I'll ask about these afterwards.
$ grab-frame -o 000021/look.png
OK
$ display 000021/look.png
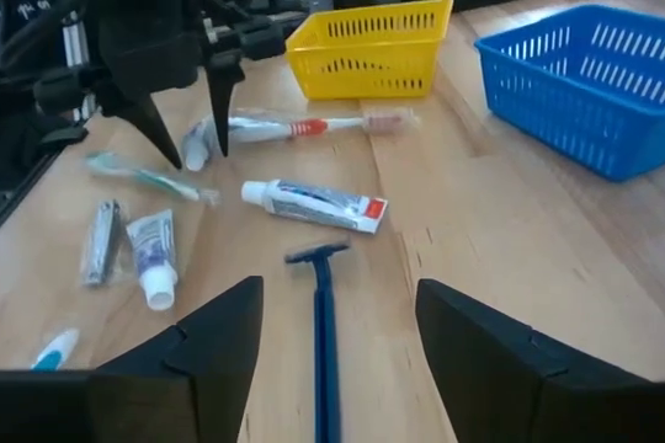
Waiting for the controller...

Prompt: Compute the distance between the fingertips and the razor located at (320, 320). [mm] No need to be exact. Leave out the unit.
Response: 108

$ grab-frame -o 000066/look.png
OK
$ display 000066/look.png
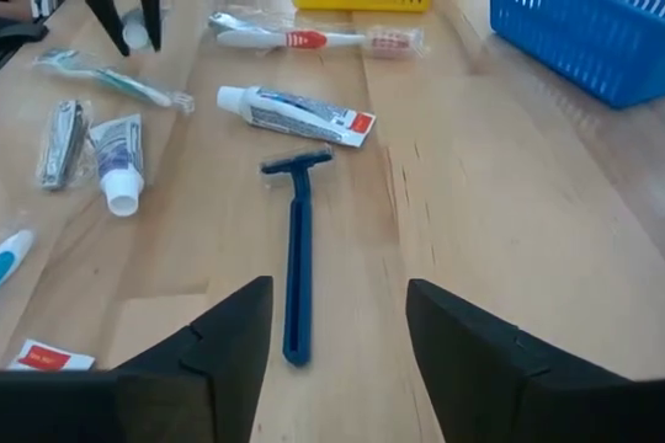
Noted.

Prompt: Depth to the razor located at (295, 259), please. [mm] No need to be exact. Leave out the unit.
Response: 187

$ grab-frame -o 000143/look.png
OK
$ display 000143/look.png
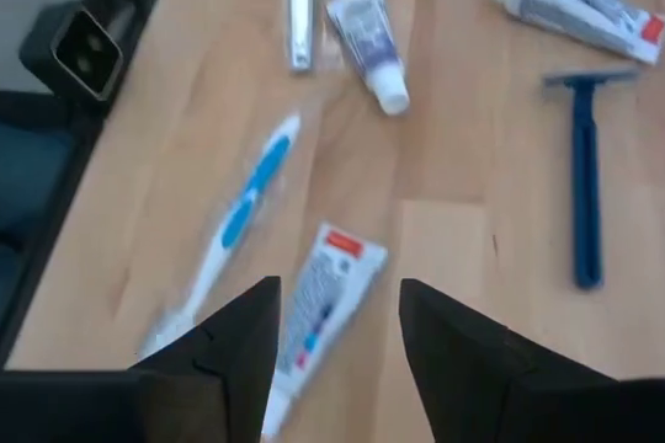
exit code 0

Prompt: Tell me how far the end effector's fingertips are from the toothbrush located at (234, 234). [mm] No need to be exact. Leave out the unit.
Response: 113

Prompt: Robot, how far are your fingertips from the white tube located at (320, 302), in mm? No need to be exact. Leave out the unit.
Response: 80

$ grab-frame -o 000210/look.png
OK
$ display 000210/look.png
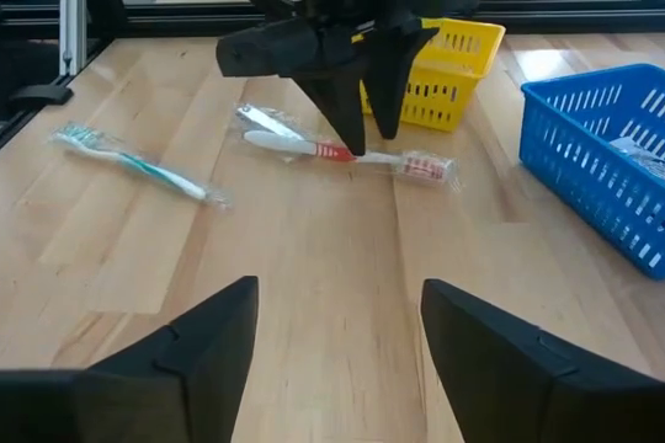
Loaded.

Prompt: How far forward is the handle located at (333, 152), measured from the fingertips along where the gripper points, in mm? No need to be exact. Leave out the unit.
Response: 214

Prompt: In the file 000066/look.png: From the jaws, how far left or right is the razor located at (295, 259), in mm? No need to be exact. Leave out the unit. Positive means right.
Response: -18

